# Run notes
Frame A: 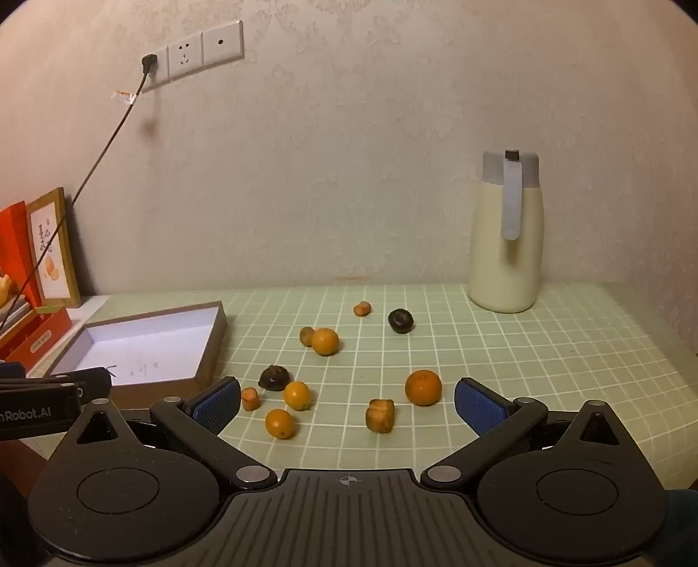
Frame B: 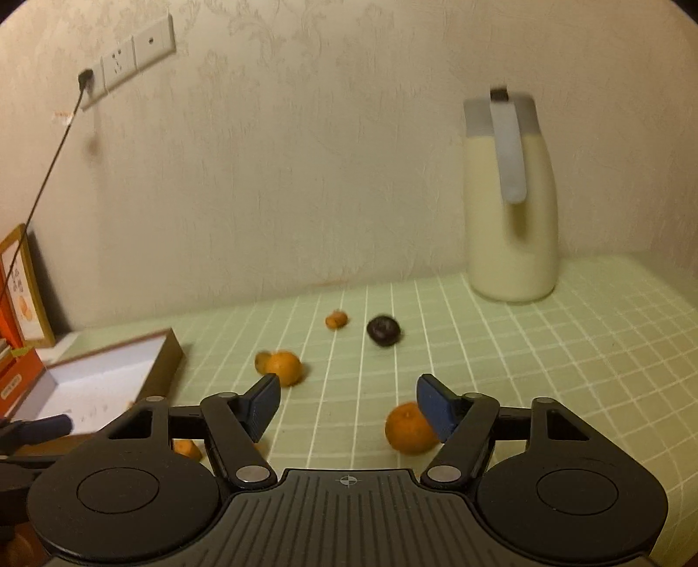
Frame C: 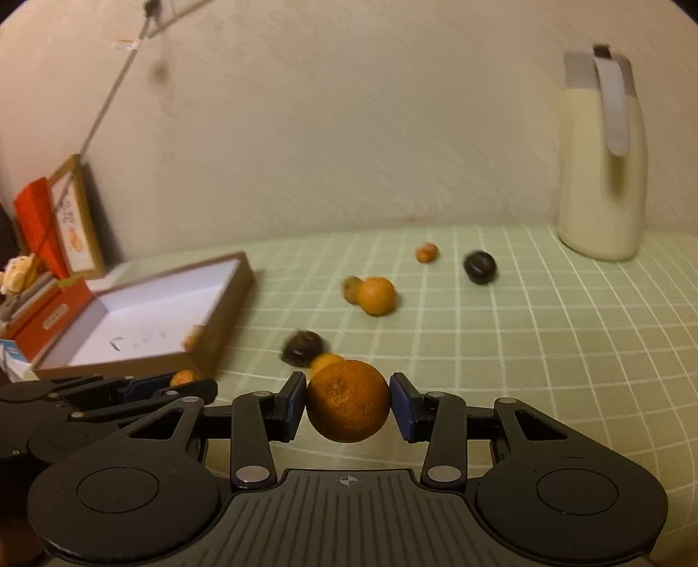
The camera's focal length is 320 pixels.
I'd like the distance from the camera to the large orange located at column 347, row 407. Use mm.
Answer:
120
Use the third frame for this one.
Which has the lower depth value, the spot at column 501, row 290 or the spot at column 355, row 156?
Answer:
spot at column 501, row 290
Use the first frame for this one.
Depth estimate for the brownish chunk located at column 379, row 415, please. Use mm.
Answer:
324
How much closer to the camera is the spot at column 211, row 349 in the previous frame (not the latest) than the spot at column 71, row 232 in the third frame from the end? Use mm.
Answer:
237
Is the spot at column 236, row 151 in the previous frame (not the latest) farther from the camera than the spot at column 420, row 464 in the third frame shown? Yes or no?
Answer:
Yes
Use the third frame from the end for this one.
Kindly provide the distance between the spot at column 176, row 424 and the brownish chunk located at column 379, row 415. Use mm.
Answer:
277
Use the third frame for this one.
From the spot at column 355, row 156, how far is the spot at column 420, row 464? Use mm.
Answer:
444
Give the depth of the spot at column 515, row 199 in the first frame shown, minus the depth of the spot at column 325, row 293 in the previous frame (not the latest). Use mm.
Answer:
-140
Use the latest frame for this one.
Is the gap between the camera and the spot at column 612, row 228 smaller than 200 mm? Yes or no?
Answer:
No
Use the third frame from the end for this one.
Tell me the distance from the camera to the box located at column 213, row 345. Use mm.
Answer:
457
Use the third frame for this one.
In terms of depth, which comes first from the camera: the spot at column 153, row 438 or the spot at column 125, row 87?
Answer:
spot at column 153, row 438
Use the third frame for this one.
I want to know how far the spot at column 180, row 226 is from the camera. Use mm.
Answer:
643
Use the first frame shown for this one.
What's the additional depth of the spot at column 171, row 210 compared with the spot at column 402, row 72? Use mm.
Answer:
164
